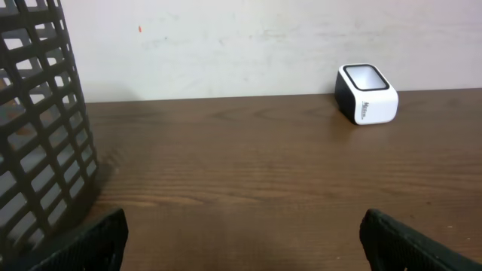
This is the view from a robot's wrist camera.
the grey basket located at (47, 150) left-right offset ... left by 18.1 cm
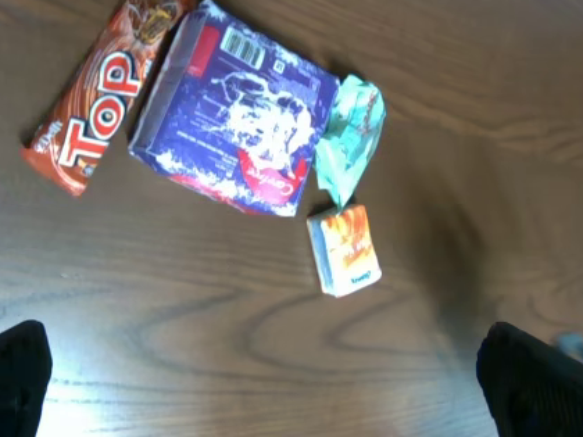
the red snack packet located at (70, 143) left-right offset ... left by 13.0 cm
